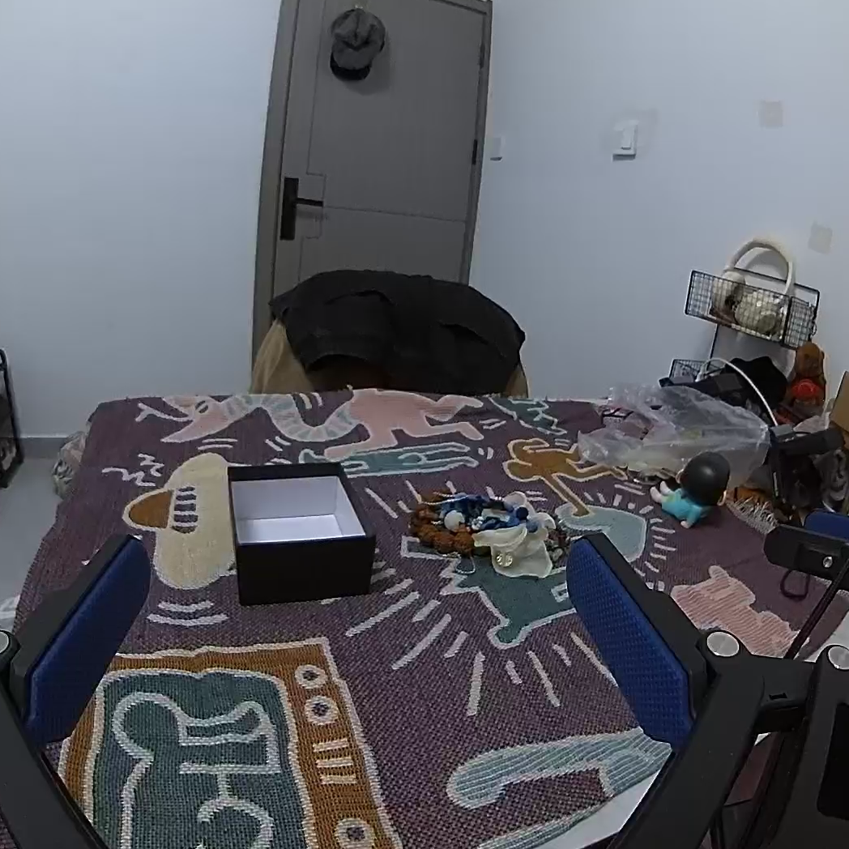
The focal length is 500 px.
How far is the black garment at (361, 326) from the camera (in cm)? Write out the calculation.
True span ≈ 48.3 cm
Edge pixels: (274, 315), (520, 346)
Span in pixels = √((520 - 274)² + (346 - 315)²) = 248 px
Distance = focal length × true span / span in pixels = 500 × 48.3 / 248 = 97.4 cm
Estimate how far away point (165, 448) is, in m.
0.57
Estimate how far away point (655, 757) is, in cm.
21.5
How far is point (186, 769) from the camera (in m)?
0.21
